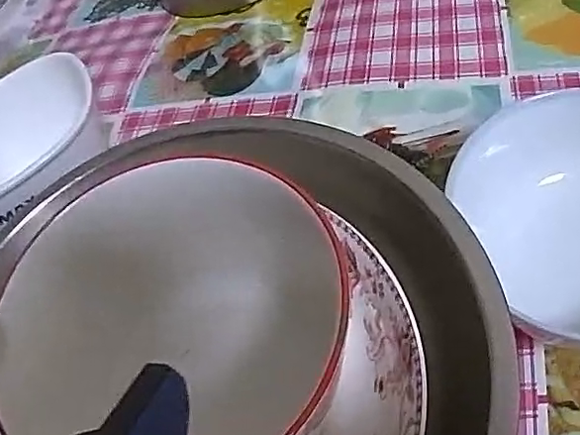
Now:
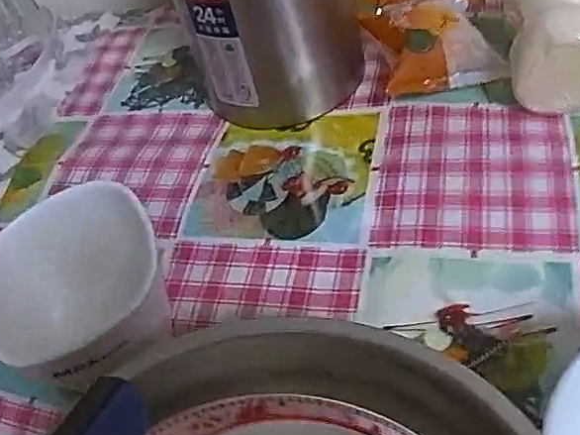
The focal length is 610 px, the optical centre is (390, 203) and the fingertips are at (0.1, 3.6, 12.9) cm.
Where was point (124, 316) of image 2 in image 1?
[55, 147]
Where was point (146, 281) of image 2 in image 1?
[78, 117]
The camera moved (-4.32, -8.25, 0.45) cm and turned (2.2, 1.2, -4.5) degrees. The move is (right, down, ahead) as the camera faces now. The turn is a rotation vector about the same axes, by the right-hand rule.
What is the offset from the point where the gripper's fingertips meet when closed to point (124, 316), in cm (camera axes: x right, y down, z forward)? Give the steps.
Match in image 1: (55, 147)
Lens distortion: too large to triangulate
Depth by eye ≈ 26.1 cm
Right of the camera ≈ -12.4 cm
Down from the camera ≈ 5.3 cm
From the fingertips = (right, down, depth) − fingertips = (-12.4, 5.3, 26.1) − (0.1, 3.6, 12.9) = (-12.5, 1.7, 13.2) cm
Between the fingers? no
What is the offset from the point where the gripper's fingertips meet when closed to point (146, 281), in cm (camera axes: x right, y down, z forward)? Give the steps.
Match in image 1: (78, 117)
Lens distortion: too large to triangulate
Depth by eye ≈ 27.2 cm
Right of the camera ≈ -11.6 cm
Down from the camera ≈ 3.7 cm
From the fingertips = (right, down, depth) − fingertips = (-11.6, 3.7, 27.2) − (0.1, 3.6, 12.9) = (-11.7, 0.1, 14.3) cm
Between the fingers? no
